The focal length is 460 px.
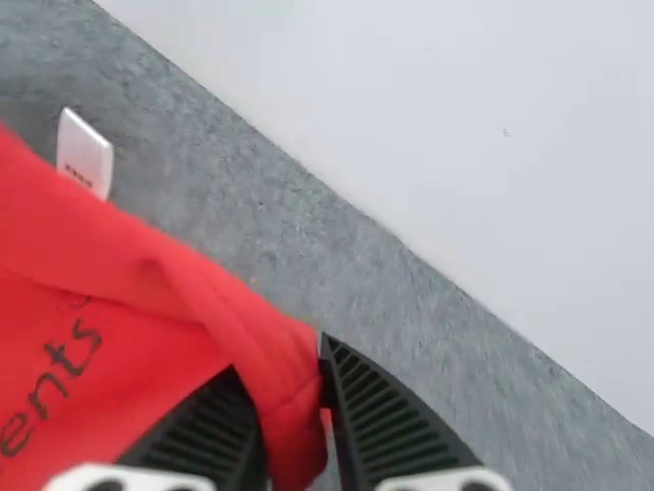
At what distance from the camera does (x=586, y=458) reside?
0.415 meters

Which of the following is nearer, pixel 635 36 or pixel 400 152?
pixel 635 36

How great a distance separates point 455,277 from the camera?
43.0cm

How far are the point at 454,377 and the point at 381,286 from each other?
0.094 meters

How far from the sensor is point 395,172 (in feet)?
1.279

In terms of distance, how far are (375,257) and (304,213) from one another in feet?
0.235

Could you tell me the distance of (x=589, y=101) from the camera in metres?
0.305

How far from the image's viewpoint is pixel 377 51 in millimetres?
327

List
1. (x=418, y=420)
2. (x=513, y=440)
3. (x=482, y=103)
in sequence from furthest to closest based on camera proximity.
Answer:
1. (x=513, y=440)
2. (x=482, y=103)
3. (x=418, y=420)

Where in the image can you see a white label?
[85, 153]

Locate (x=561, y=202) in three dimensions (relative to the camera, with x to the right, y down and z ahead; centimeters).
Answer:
(17.4, -3.4, 35.9)

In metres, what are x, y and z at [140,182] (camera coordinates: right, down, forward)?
(-0.123, -0.039, 0.288)

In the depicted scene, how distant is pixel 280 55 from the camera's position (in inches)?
13.71

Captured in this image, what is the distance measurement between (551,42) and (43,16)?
1.071 ft

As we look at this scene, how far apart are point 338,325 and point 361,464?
0.807 ft

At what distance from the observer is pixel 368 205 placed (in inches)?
16.03

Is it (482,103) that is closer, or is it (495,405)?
(482,103)

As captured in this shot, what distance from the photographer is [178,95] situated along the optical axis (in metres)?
0.336
